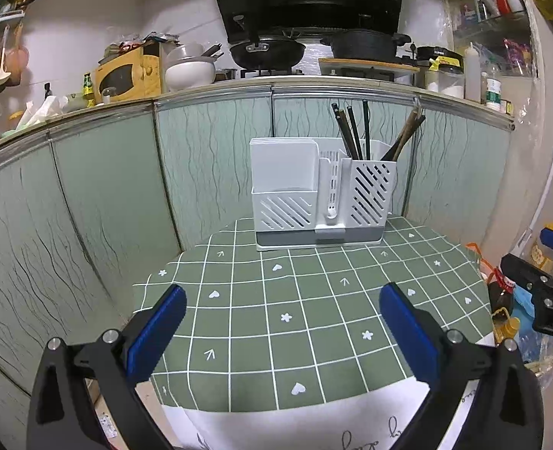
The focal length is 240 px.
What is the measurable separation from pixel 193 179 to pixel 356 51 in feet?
2.647

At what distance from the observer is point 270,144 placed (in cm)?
34.8

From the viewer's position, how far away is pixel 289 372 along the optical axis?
22.3cm

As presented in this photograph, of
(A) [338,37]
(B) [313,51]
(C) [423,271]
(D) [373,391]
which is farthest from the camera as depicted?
(B) [313,51]

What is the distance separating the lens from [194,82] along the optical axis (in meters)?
0.656

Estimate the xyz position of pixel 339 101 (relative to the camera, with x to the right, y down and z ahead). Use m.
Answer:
(0.185, -0.364, 0.609)

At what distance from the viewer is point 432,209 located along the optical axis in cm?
69.2

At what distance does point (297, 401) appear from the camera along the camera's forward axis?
191mm

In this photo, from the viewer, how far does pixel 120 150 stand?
60.1cm

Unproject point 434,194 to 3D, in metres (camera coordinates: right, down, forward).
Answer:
(0.535, -0.102, 0.664)

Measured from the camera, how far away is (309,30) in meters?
0.894

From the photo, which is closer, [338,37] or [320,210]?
[320,210]

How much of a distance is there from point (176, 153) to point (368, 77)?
2.753 feet

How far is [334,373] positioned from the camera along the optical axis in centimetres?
21.7

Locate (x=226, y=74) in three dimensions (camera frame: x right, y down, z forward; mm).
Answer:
(-244, -725, 951)

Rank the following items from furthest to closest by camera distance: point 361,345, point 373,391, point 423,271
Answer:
point 423,271 → point 361,345 → point 373,391

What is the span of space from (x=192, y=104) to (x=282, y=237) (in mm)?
591

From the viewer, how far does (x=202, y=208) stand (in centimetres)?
88.6

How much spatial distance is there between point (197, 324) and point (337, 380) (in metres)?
0.188

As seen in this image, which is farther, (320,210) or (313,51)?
(313,51)

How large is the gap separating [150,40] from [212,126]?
2.123 ft

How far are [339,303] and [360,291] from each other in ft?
0.133

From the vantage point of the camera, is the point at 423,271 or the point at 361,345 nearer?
the point at 361,345
